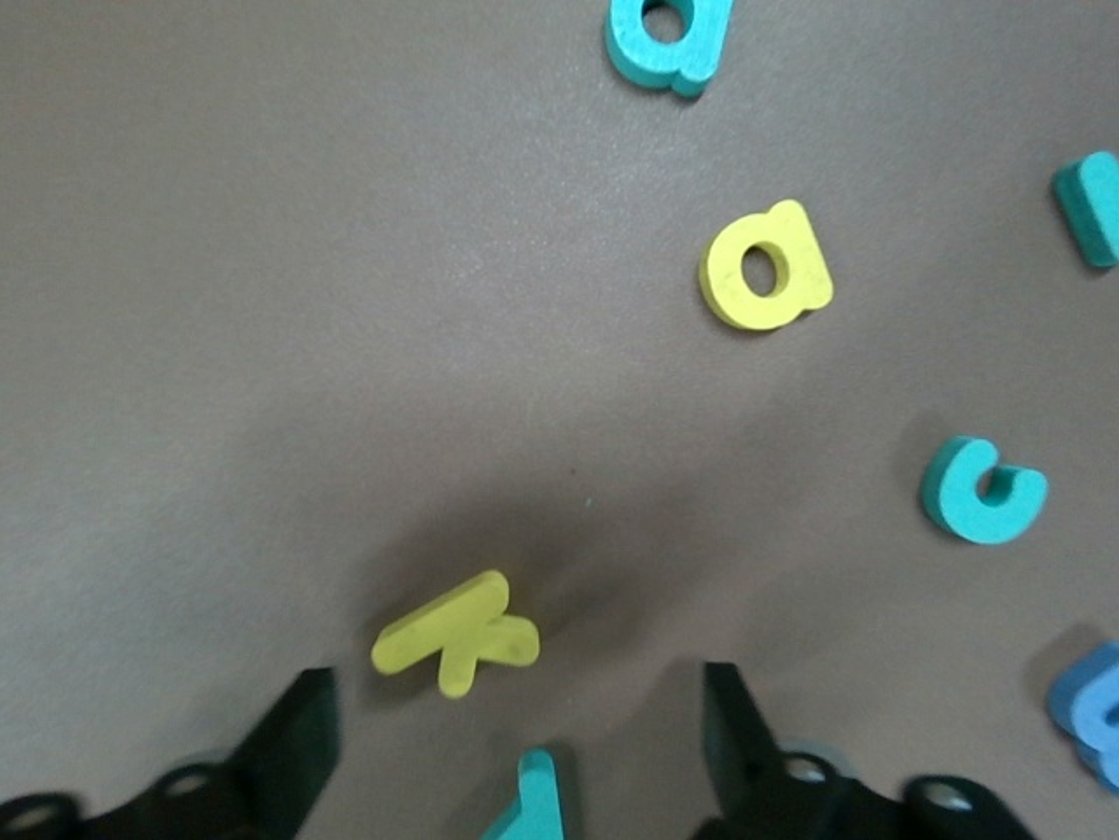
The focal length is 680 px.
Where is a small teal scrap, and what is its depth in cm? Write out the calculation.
Position in the image: (1086, 184)
Endpoints: (1086, 158), (1086, 259)
Size in the image = 259 − 158 = 101 px
True size ≈ 2.3 cm
Distance from the camera = focal length × true size / size in the image = 680 × 2.3 / 101 = 15.5 cm
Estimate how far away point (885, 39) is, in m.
0.147
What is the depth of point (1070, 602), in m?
0.164
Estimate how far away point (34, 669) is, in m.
0.152
